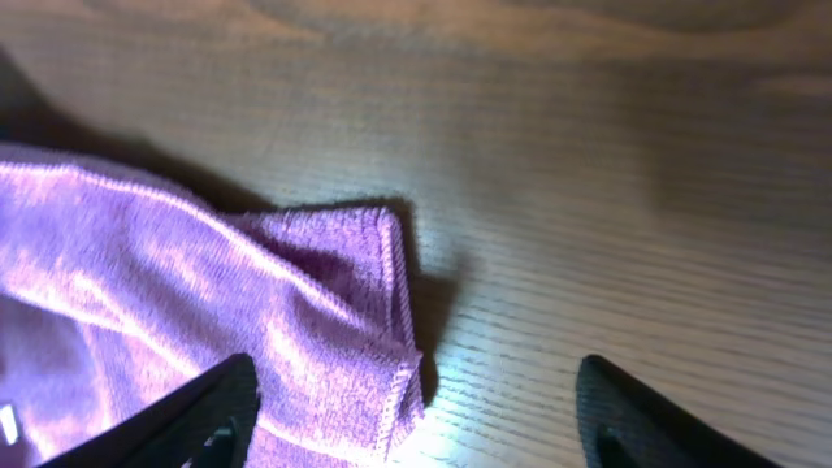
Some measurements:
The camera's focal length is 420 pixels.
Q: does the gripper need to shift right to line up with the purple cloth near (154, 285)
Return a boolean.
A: False
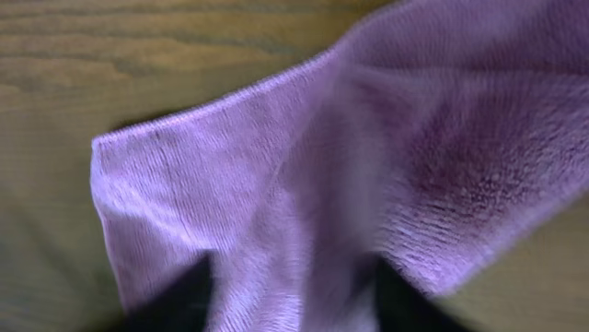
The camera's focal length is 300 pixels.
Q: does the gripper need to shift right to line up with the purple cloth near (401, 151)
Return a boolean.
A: True
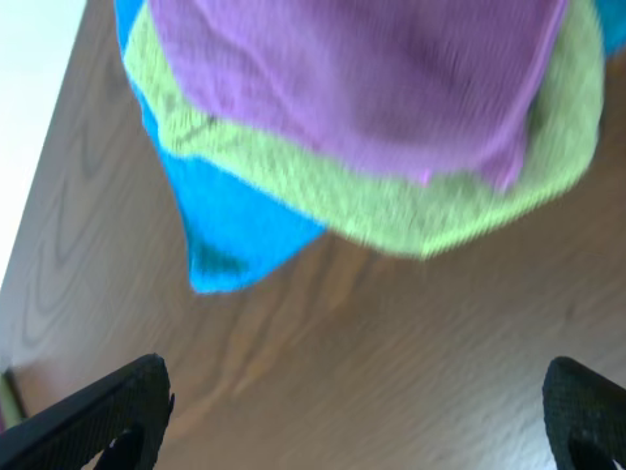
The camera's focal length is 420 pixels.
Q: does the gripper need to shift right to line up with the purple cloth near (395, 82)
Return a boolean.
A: True
